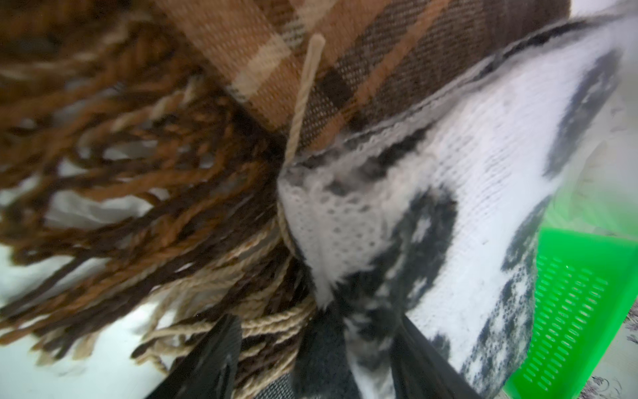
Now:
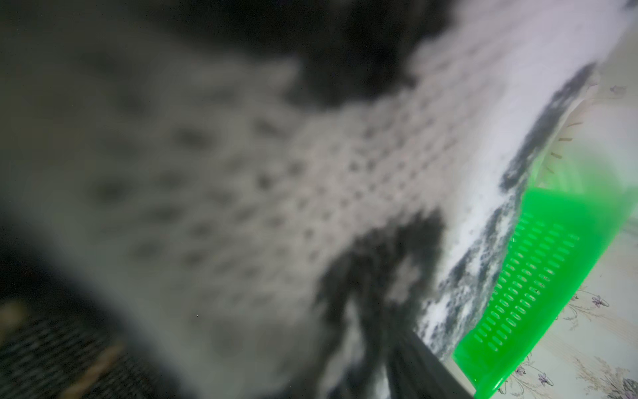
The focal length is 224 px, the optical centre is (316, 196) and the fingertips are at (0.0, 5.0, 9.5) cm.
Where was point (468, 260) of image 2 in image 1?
[490, 325]
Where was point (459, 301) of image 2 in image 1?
[490, 353]
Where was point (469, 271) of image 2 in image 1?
[494, 331]
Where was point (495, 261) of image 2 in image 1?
[521, 313]
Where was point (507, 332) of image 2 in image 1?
[554, 372]
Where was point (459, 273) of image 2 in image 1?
[484, 337]
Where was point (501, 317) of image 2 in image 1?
[546, 357]
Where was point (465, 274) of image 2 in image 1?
[490, 334]
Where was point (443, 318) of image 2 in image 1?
[479, 369]
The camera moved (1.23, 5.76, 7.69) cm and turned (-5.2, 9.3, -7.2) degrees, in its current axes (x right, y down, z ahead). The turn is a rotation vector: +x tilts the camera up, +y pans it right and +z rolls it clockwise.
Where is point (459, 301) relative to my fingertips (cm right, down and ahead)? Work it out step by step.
Same point in image 1: (490, 353)
Lens distortion: small, but non-square pixels can throw off triangulation
Estimated depth ≈ 13.0 cm
Right of the camera ≈ 8.3 cm
Down from the camera ≈ 5.7 cm
From the fingertips = (right, down, depth) - fingertips = (8.3, 5.7, 13.0) - (0.0, 5.0, 9.5) = (8.3, 0.7, 3.5) cm
Would closing now pinch that exact spot? no
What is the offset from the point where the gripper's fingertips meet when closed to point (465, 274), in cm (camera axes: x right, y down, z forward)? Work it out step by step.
Same point in image 1: (490, 334)
Lens distortion: small, but non-square pixels can throw off triangulation
Estimated depth ≈ 12.3 cm
Right of the camera ≈ 8.2 cm
Down from the camera ≈ 4.0 cm
From the fingertips = (right, down, depth) - fingertips = (8.2, 4.0, 12.3) - (0.0, 5.0, 9.5) = (8.2, -1.0, 2.8) cm
Would closing now pinch that exact spot? no
